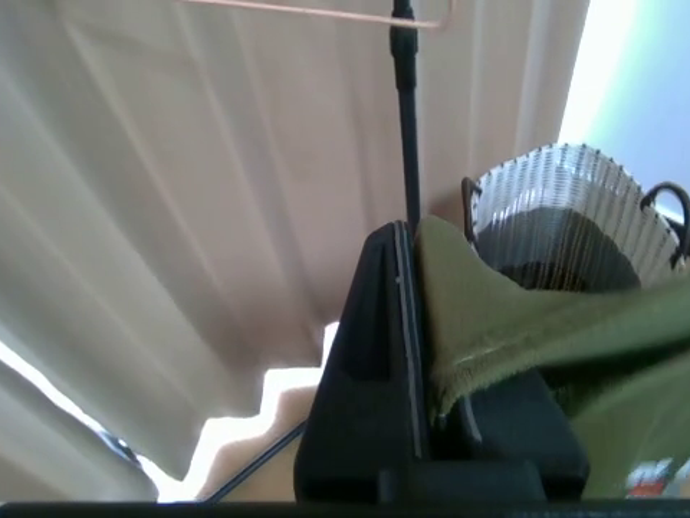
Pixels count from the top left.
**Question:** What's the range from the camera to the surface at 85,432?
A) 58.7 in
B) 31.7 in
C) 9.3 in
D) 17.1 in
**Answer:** B) 31.7 in

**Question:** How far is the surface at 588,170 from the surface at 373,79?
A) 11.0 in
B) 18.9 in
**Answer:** B) 18.9 in

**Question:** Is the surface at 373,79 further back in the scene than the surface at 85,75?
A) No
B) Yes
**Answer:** B) Yes

